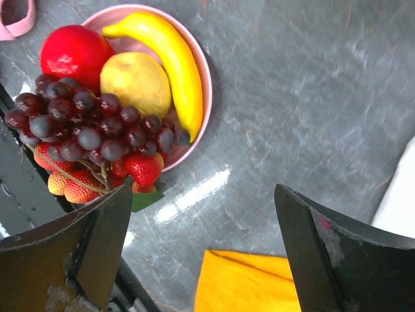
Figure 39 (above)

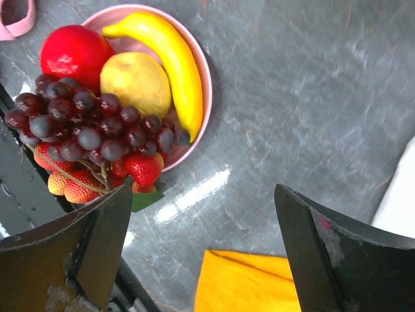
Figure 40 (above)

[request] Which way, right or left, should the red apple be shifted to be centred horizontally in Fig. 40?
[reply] Right.
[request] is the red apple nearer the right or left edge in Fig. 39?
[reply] Left.
